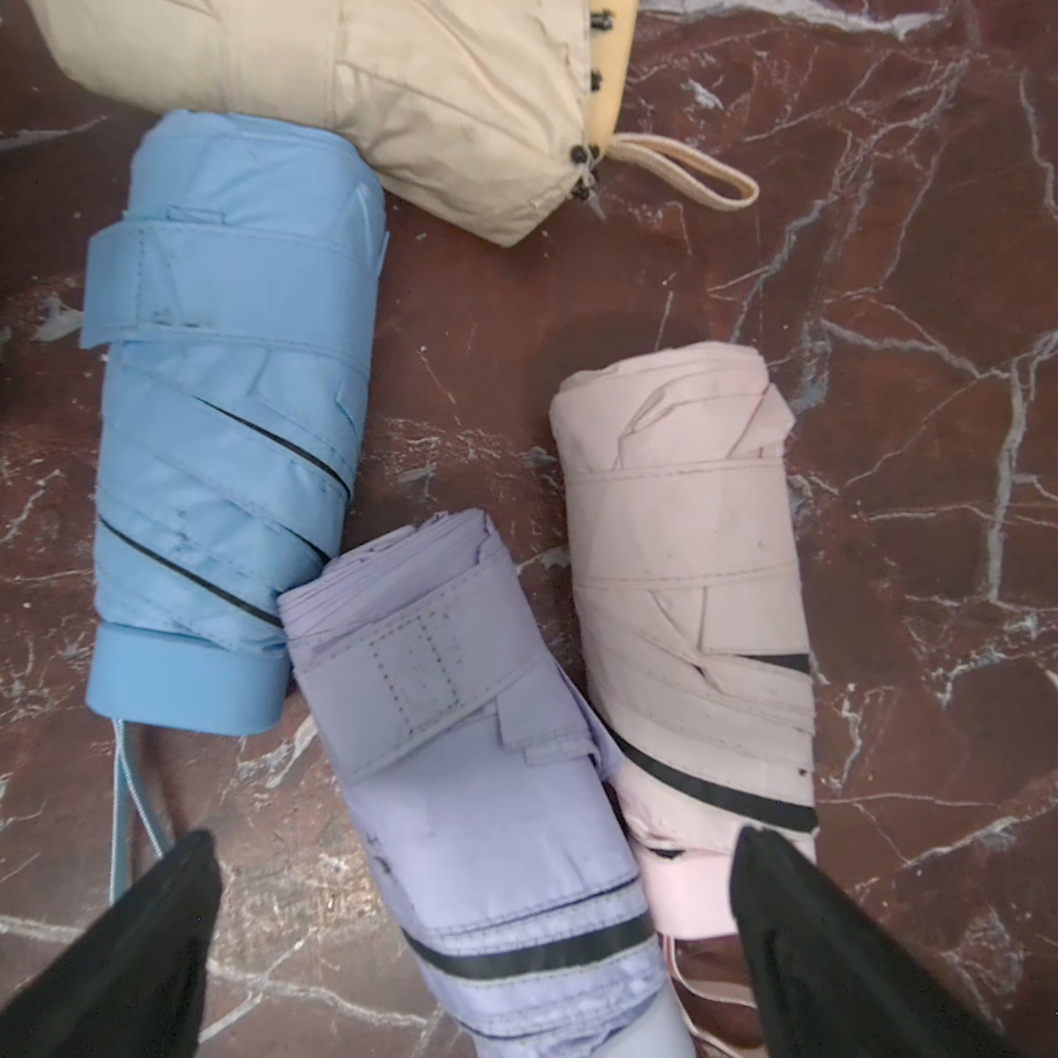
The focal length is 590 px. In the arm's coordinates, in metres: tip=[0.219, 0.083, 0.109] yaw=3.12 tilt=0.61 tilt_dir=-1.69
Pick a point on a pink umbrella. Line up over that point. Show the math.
Pink umbrella: at (689, 566)
Spot straight below the gripper: (467, 766)
Gap right in the image ≈ 0.058 m
Gap up in the image ≈ 0.048 m
Image right, in the arm's axes = (cos(yaw), sin(yaw)) = (cos(3.12), sin(3.12)) = (-1.000, 0.022)
Image up, in the arm's axes = (-sin(yaw), cos(yaw)) = (-0.022, -1.000)
Move = gap right × image right + gap up × image up = 0.058 × (-1.000, 0.022) + 0.048 × (-0.022, -1.000) = (-0.059, -0.047) m
Goal = tip + move = (0.219, 0.083) + (-0.059, -0.047) = (0.160, 0.036) m
Length of the move = √((-0.059)² + (-0.047)²) = 0.075 m
Lined up before moving (within 0.02 m)? 0.075 ≥ 0.02, so no
